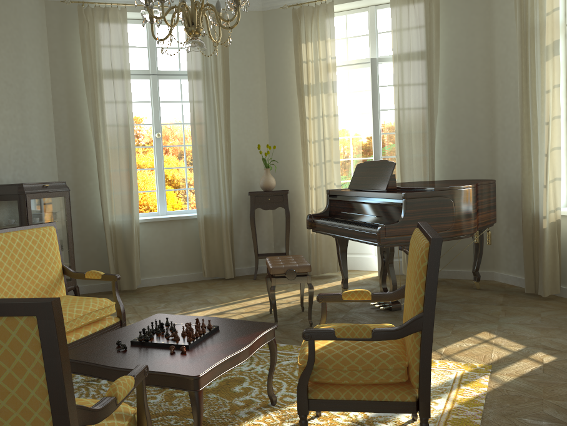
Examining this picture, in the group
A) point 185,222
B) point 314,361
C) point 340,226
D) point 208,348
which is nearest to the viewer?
point 314,361

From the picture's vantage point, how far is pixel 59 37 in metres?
6.45

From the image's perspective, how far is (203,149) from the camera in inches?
276

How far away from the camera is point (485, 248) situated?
6.47 metres

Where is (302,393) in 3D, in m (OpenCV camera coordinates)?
(0.08, 0.80, 2.46)

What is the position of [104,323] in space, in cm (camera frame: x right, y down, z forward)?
(-124, 76, 380)

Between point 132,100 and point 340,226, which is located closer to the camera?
point 340,226

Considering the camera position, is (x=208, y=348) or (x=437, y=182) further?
(x=437, y=182)

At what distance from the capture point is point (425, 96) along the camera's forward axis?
21.0 ft

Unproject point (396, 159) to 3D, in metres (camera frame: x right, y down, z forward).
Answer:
(1.34, -0.64, 6.61)

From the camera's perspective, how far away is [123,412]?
2.04 m

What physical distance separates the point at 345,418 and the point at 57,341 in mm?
2031

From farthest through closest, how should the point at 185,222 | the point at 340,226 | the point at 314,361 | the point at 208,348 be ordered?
the point at 185,222
the point at 340,226
the point at 208,348
the point at 314,361

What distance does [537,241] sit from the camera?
565 cm

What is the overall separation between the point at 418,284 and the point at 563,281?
3854mm

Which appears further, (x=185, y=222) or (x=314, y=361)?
(x=185, y=222)

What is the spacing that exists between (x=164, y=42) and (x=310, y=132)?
7.41ft

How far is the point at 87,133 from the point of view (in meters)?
6.63

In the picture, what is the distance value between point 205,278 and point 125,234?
1.23 metres

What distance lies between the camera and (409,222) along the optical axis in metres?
4.56

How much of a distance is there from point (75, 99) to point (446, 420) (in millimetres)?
5479

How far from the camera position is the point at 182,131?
24.1ft

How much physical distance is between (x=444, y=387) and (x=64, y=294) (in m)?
2.76
